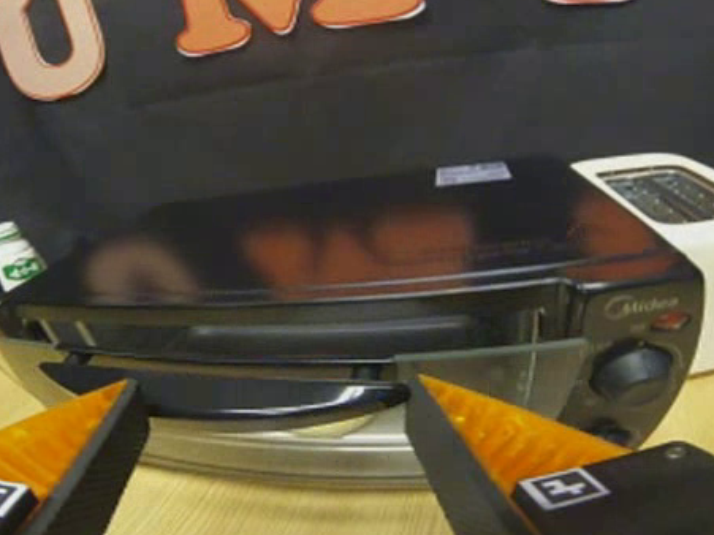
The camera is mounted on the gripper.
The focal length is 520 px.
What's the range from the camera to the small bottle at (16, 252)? 0.467m
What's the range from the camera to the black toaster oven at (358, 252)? 0.237m
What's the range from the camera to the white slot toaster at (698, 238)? 0.257m
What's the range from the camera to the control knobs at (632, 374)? 0.174m
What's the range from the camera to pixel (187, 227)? 0.321m
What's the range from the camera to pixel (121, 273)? 0.254m
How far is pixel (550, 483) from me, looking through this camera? 0.086m
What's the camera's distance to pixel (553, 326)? 0.184m
